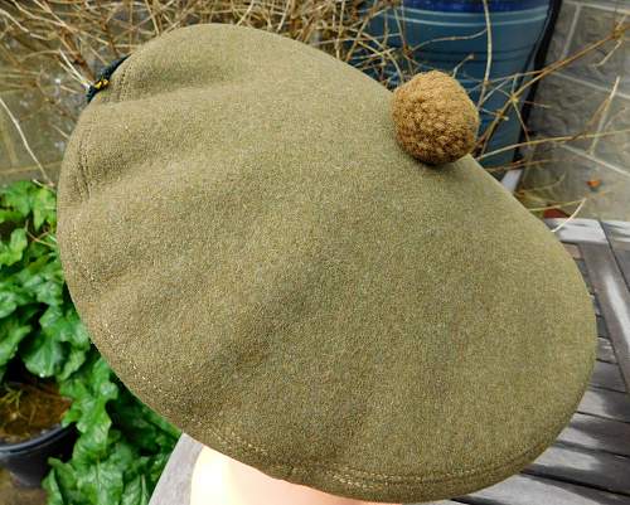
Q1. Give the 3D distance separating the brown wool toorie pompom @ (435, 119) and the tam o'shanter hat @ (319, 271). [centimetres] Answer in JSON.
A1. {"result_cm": 9.3}

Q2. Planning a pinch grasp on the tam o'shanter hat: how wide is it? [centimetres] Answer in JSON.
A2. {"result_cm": 26.7}

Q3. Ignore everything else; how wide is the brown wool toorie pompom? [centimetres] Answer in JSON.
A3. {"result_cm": 4.0}

